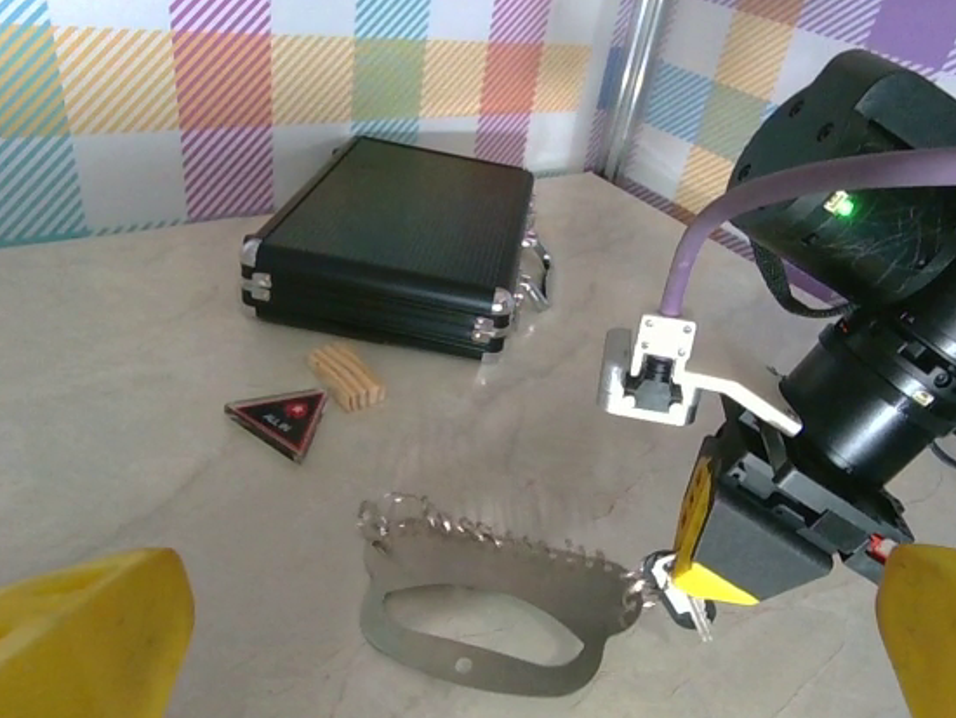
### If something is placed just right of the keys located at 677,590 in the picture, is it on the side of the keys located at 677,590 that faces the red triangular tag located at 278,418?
No

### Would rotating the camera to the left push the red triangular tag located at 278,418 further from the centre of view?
No

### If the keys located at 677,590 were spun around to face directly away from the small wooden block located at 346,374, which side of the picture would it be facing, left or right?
Right

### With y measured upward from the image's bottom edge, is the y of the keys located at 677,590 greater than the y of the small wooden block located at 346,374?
No

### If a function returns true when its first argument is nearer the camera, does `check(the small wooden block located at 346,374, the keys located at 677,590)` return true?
No

